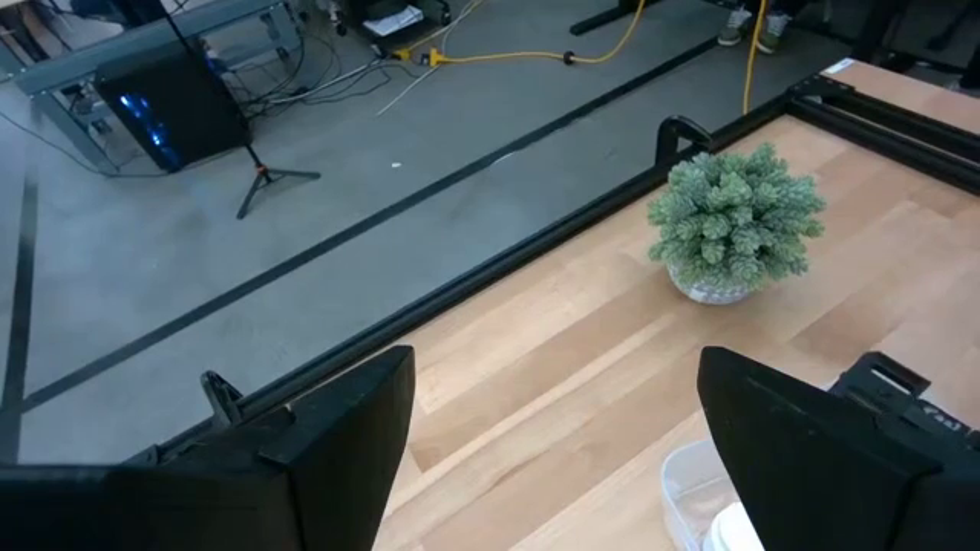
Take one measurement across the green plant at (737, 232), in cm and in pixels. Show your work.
True size ≈ 12.0 cm
Opposite edges: (737, 155), (737, 285)
Size in pixels = 285 − 155 = 130 px
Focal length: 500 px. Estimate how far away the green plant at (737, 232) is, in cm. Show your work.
Distance from the camera = focal length × true size / size in pixels = 500 × 12.0 / 130 = 46.2 cm
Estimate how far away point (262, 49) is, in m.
2.867
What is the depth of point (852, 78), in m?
0.715
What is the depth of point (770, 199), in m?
0.418
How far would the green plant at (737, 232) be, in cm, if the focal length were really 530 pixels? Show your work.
Distance from the camera = focal length × true size / size in pixels = 530 × 12.0 / 130 = 48.9 cm
